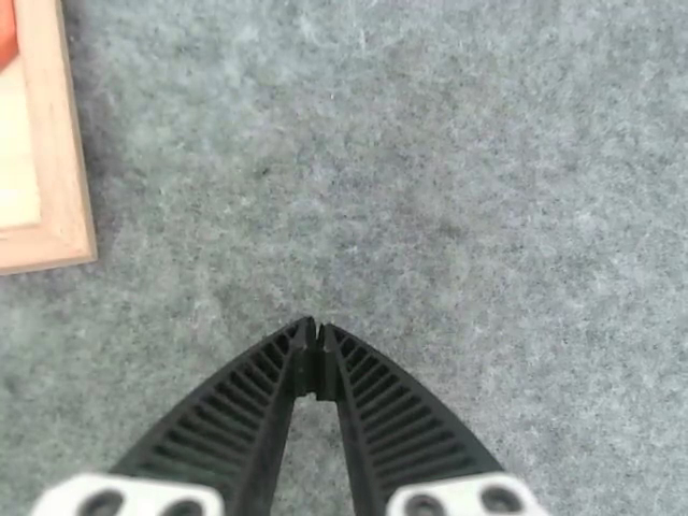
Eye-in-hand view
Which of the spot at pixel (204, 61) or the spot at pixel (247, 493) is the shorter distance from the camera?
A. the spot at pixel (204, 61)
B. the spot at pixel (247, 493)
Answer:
B. the spot at pixel (247, 493)
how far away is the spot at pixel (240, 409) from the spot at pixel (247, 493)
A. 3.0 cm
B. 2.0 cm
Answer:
B. 2.0 cm
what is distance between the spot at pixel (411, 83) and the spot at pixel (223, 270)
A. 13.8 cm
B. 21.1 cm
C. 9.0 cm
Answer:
C. 9.0 cm
